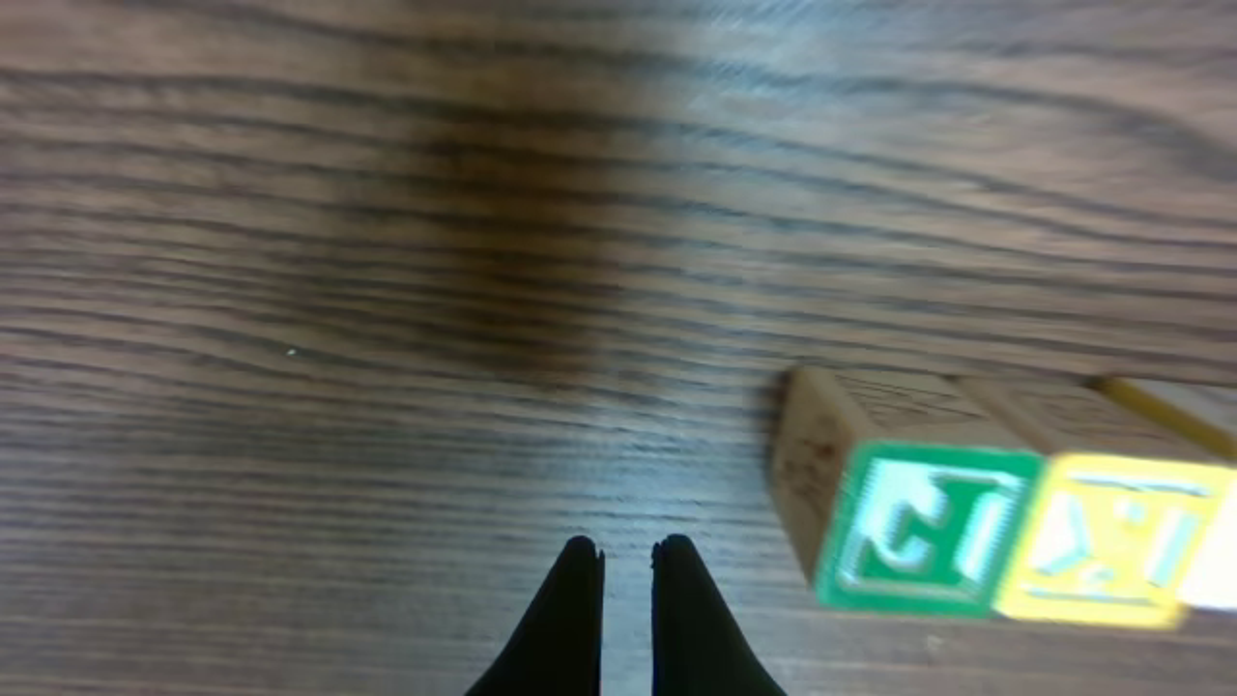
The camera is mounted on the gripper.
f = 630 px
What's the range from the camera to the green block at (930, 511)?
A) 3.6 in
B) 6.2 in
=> A) 3.6 in
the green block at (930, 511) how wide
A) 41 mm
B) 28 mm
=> B) 28 mm
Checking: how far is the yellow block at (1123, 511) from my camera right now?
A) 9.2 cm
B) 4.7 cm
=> A) 9.2 cm
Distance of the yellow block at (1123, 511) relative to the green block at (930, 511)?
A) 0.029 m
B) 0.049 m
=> A) 0.029 m
